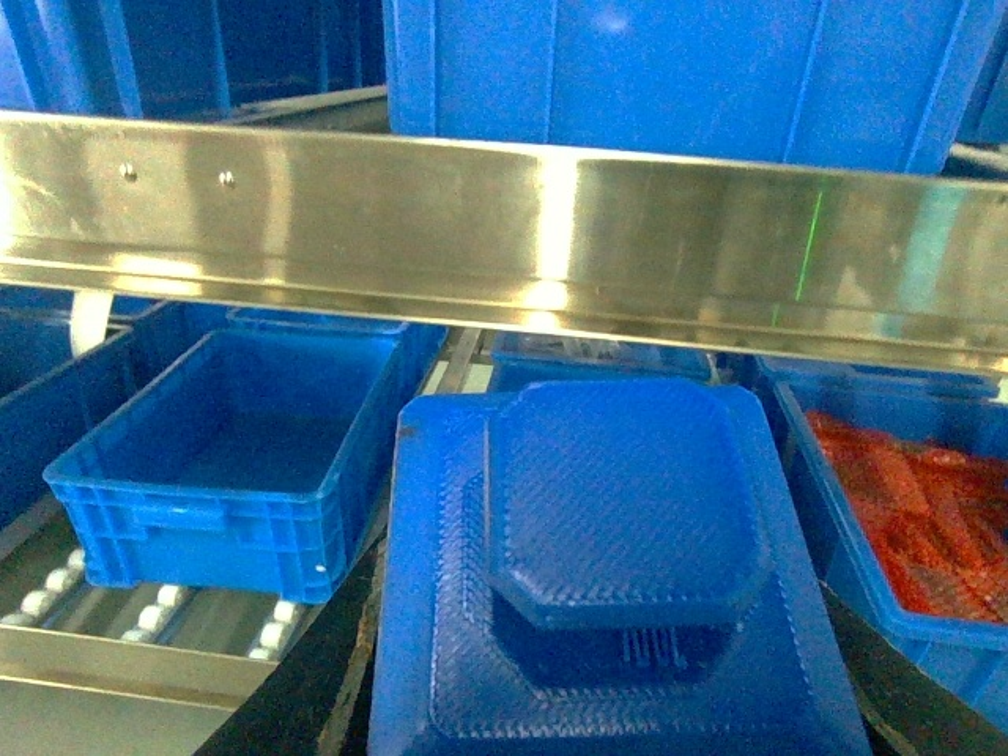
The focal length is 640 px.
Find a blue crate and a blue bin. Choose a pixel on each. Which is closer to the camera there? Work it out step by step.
Blue crate: at (652, 523), depth ≈ 6.3 cm
Blue bin: at (859, 82), depth ≈ 32.7 cm
Depths: 6.3 < 32.7
Answer: blue crate
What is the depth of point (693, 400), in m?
0.073
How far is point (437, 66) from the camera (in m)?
0.341
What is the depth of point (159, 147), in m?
0.331
